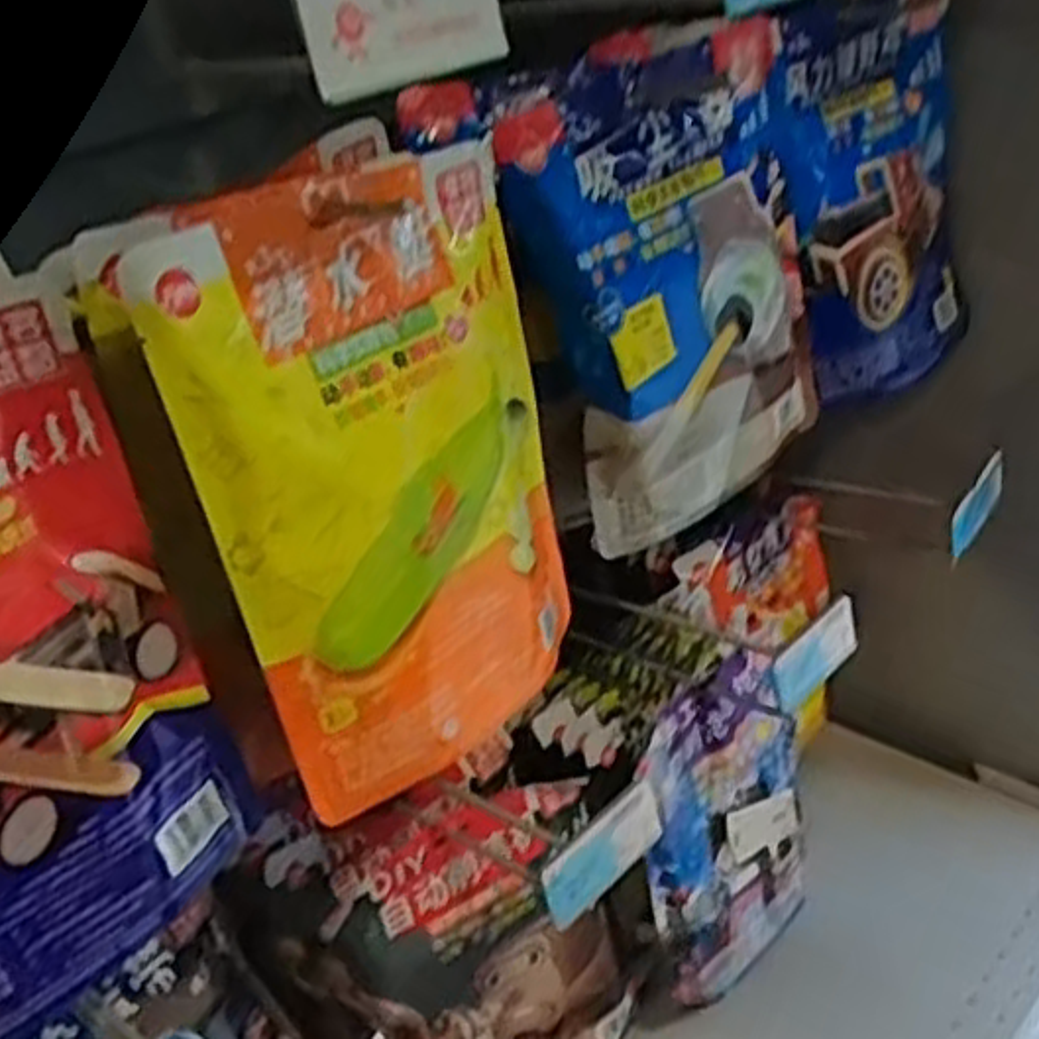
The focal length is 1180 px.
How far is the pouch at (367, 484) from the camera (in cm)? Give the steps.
Edges: (248, 188), (477, 749)
Real size ≈ 27.0 cm
Apparent size = √((477 − 248)² + (749 − 188)²) = 606 px
Distance = focal length × real size / apparent size = 1180 × 27.0 / 606 = 52.6 cm
